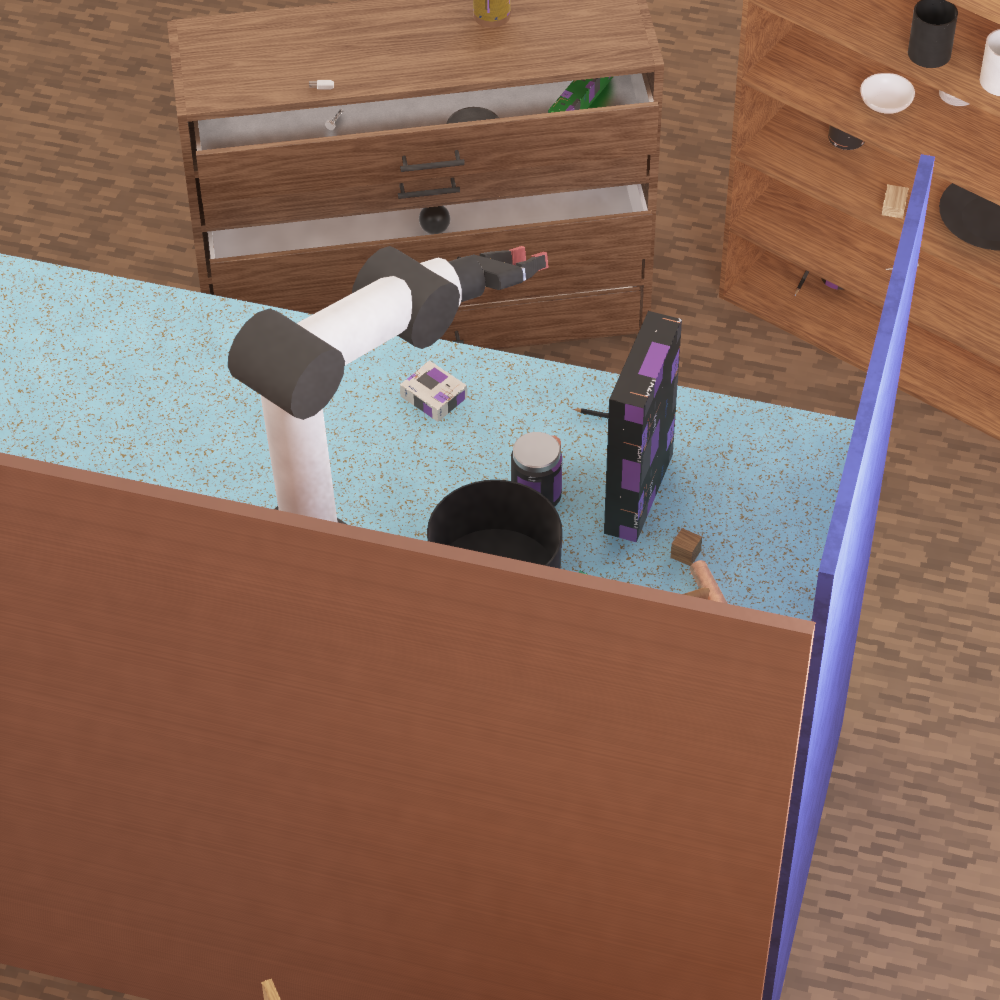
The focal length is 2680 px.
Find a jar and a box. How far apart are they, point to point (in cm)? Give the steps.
Jar: at (538, 464), depth: about 403.6 cm
Box: at (641, 425), depth: about 387.1 cm
Offset across the image: about 15.6 cm
Depth offset = 403.6 - 387.1 = 16.5 cm
Straight-line distance = sqrt(offset across the image^2 + depth offset^2) = sqrt(15.6^2 + 16.5^2) = 22.7 cm
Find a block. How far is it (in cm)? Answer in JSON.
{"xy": [686, 547], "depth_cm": 403.1}
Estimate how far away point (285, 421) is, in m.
3.604
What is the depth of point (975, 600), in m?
5.053
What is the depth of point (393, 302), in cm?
374.8
